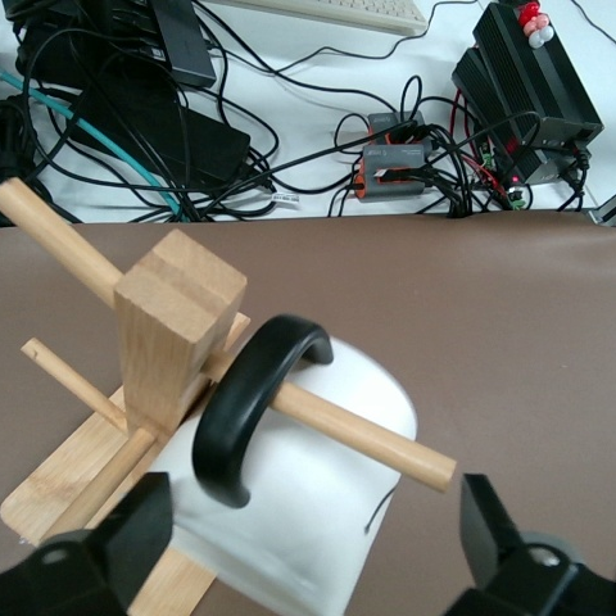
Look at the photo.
To grasp the wooden rack at 170,340, the jaws have to slide left.
With respect to the gripper tips, the lateral displacement of the cup at 299,496 is 5 millimeters left.
The distance between the camera and the cup at 299,496 comes out to 159 millimeters.
The TCP, moving up or down in the tool frame to center on the wooden rack at 170,340, needs to go 58 millimeters up.
